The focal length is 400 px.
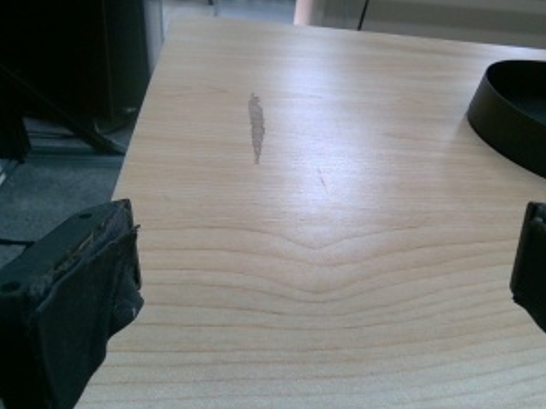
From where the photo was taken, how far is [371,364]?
134mm

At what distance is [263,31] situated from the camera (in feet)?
1.364

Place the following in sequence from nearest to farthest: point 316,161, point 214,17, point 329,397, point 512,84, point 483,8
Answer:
1. point 329,397
2. point 316,161
3. point 512,84
4. point 214,17
5. point 483,8

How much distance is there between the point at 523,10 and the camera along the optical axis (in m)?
1.312

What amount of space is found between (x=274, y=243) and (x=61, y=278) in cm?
11.7

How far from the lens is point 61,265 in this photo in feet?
0.213

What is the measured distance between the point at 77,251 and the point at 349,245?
130 mm

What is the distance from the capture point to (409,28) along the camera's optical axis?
138.7 cm

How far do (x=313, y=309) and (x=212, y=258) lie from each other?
0.046 metres

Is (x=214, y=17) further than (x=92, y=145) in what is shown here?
No

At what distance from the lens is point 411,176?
0.230 metres

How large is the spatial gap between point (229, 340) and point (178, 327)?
0.018 meters

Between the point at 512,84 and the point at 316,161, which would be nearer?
the point at 316,161

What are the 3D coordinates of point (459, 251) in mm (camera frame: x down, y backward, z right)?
(22, -184, 88)

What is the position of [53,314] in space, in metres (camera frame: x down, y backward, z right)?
(0.017, -0.062, -0.034)

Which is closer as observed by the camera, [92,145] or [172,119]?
[172,119]

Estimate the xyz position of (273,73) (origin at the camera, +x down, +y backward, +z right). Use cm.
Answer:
(-10.8, -32.9, 0.0)

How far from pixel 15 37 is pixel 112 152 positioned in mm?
424

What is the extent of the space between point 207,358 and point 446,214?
143 mm

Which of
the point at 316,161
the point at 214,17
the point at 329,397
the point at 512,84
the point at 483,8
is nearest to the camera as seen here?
the point at 329,397

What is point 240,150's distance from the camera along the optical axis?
231 millimetres

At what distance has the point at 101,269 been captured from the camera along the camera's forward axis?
7.4 centimetres

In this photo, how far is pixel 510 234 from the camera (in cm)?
19.8
